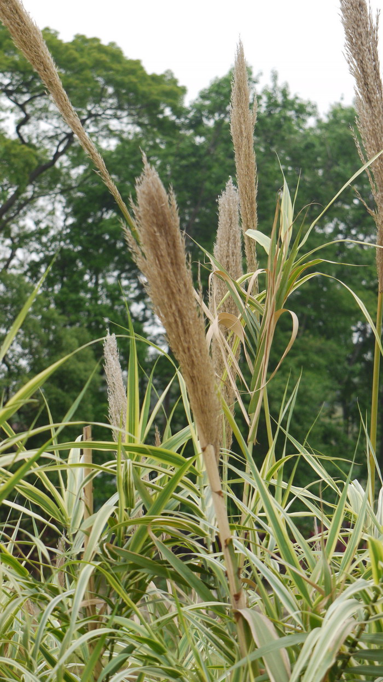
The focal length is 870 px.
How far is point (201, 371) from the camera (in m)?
1.649
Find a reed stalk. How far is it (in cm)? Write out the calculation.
Location: (186, 346)
Opposite edges: (145, 158), (244, 653)
Apparent span = √((244 - 145)² + (653 - 158)²) = 505 px
Physical span ≈ 95.0 cm
Depth = focal length · physical span / apparent span = 870 · 95.0 / 505 = 163.7 cm
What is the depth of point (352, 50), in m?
2.372
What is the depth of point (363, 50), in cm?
235.3
